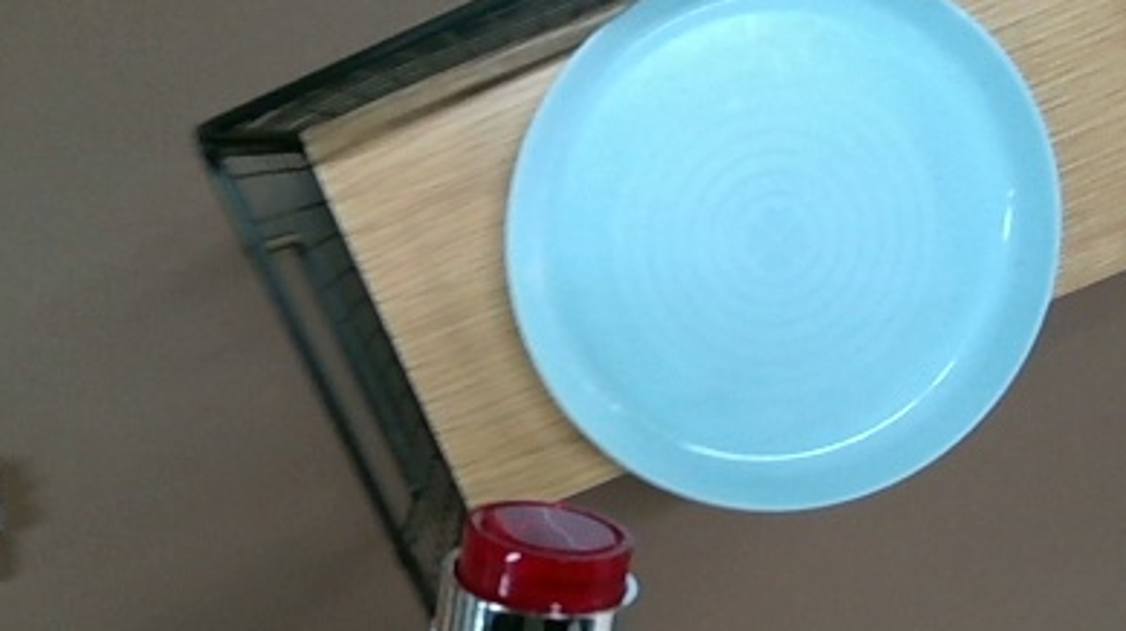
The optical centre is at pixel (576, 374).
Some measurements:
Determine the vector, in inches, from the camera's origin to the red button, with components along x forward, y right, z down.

5.6, -0.2, 0.9

